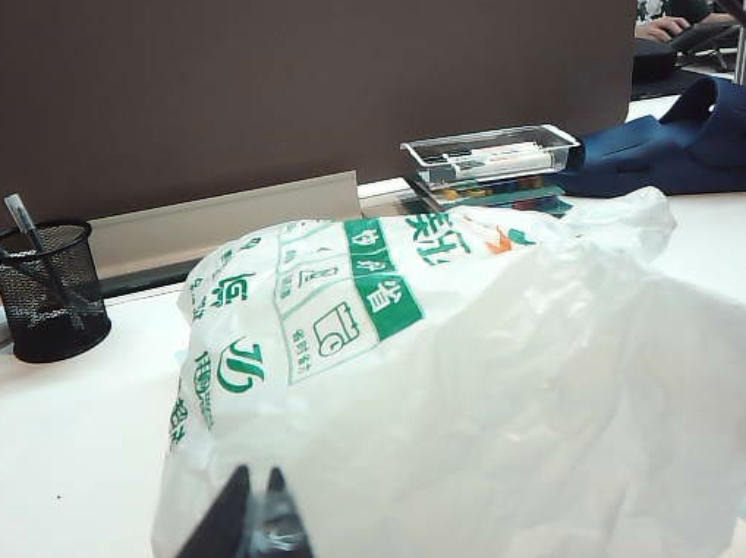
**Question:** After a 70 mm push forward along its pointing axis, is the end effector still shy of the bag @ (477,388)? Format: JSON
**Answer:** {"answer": true}

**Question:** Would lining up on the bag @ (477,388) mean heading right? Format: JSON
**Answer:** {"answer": true}

